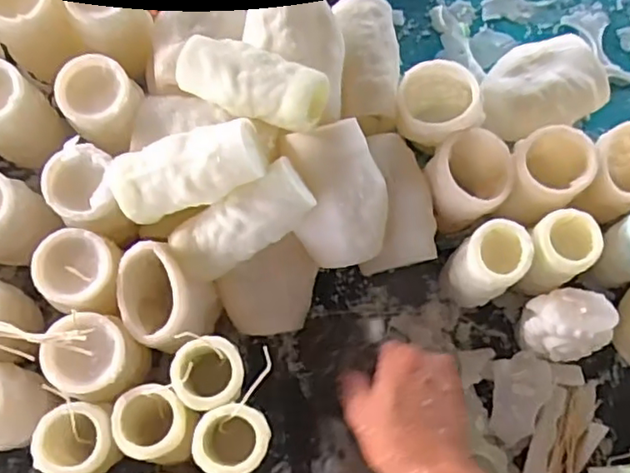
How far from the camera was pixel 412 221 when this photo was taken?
0.526 meters

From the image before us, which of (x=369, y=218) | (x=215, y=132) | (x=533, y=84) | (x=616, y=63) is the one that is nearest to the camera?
(x=215, y=132)

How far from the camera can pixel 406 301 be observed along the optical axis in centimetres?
56.6

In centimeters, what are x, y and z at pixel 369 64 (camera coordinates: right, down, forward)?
(4.8, -15.1, 53.9)

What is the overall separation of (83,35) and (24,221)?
6.64 inches

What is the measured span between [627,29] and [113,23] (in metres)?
0.508

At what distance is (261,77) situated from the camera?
46.2 cm

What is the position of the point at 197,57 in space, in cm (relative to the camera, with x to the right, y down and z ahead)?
(-9.1, -13.8, 47.4)

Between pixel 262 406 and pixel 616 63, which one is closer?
pixel 262 406

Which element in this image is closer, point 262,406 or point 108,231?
point 108,231

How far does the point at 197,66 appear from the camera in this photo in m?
0.472

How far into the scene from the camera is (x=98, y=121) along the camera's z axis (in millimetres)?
483

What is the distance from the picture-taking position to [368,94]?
21.28 inches

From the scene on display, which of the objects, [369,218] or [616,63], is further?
[616,63]

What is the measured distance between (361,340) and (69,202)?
0.258 metres

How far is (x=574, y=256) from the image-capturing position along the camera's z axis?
0.476 metres

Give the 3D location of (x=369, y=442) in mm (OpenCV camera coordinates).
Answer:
(39, 147, 436)

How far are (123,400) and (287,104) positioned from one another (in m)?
0.246

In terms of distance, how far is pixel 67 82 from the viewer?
1.608 ft

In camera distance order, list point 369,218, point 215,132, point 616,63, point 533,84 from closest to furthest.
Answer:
point 215,132
point 369,218
point 533,84
point 616,63

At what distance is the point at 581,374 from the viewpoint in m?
0.533

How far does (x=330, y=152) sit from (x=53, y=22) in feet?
0.875

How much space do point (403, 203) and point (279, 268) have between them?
11.9 cm
